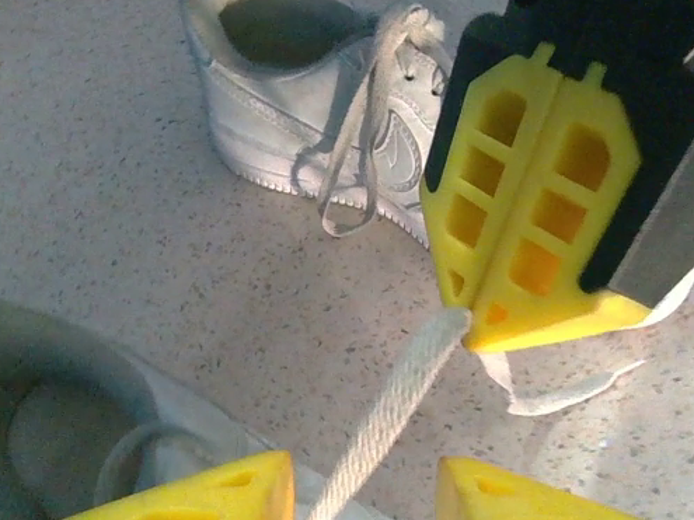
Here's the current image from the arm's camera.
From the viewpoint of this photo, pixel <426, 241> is 29.7 cm away.
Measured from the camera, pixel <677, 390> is 25.7 cm away.
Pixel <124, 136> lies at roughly 36.0 cm from the camera.
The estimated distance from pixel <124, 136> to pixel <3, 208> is 8.4 cm.
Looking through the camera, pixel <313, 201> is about 32.7 cm away.
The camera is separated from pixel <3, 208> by 33.3 cm.
